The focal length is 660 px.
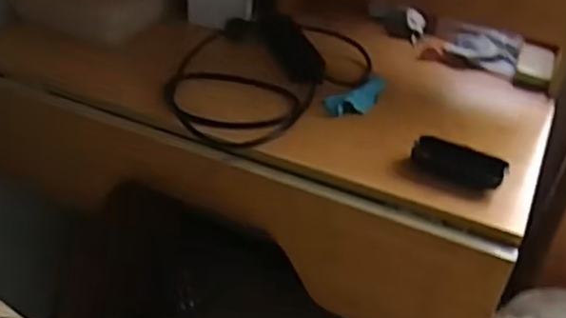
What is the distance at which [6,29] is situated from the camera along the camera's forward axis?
98.5 cm

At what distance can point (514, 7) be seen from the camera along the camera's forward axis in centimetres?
97.9

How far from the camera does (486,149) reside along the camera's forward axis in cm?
84.5

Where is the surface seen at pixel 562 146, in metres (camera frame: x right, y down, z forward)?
(0.432, -0.018, 1.021)

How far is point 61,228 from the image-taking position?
1.15 metres

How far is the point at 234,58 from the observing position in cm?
97.2

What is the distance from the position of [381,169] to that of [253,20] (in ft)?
1.37

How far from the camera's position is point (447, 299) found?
0.77m

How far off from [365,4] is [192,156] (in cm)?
53.0

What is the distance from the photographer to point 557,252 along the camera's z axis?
3.457 ft

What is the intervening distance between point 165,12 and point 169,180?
35.6 cm

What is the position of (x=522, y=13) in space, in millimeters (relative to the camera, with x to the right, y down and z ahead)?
(350, -210, 982)

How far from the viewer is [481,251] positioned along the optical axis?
2.368 ft

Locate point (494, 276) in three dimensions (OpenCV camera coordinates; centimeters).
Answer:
(23.5, 13.1, 72.3)

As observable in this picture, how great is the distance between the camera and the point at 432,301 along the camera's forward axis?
0.78 m
